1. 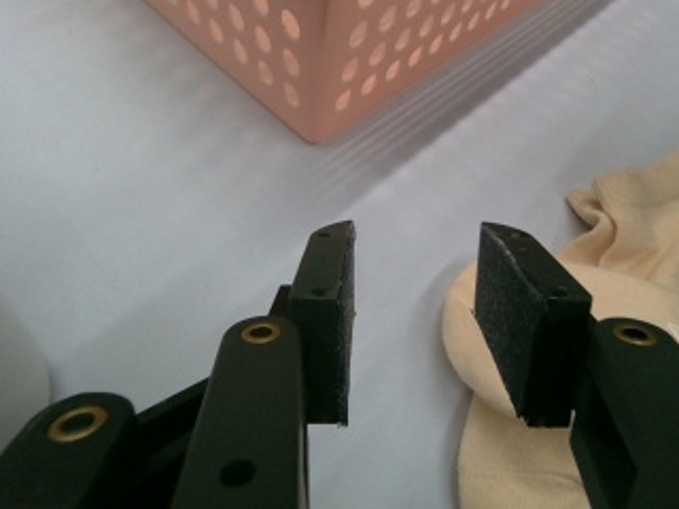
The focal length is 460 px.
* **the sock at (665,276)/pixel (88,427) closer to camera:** pixel (88,427)
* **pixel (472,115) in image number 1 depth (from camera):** 22.1 cm
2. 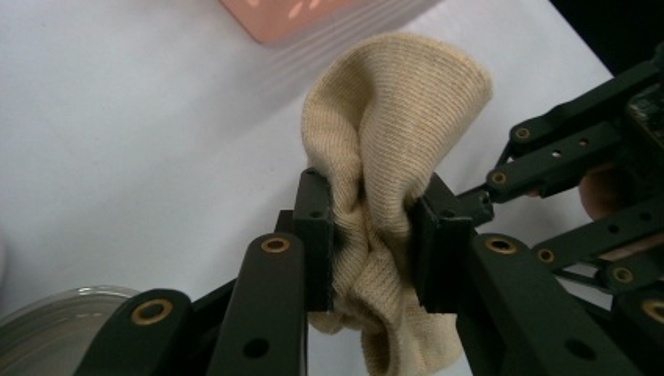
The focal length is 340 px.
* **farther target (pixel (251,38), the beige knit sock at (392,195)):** pixel (251,38)
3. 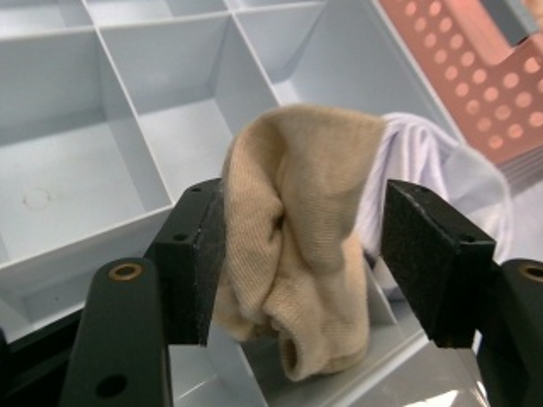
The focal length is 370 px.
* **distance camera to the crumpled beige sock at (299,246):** 9.6 cm
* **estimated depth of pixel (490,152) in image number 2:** 22.4 cm
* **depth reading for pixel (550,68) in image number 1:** 24.6 cm
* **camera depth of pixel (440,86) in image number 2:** 7.7 cm
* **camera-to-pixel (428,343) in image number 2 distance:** 9.9 cm
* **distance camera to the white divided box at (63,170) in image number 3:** 17.4 cm
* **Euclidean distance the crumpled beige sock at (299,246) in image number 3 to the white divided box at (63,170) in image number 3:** 13.4 cm
